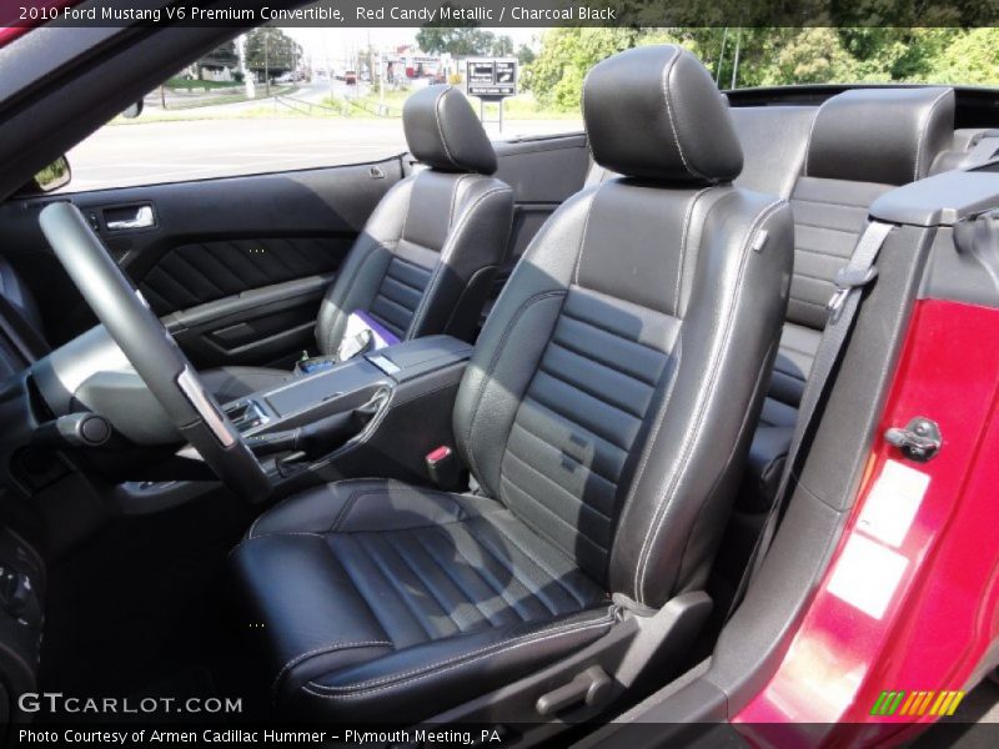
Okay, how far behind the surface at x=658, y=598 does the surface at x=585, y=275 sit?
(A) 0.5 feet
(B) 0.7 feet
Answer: B
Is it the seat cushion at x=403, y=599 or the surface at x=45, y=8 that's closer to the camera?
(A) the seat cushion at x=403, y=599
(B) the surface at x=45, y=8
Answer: B
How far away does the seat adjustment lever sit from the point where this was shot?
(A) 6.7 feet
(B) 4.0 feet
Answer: B
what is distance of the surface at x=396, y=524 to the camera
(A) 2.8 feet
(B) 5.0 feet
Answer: B
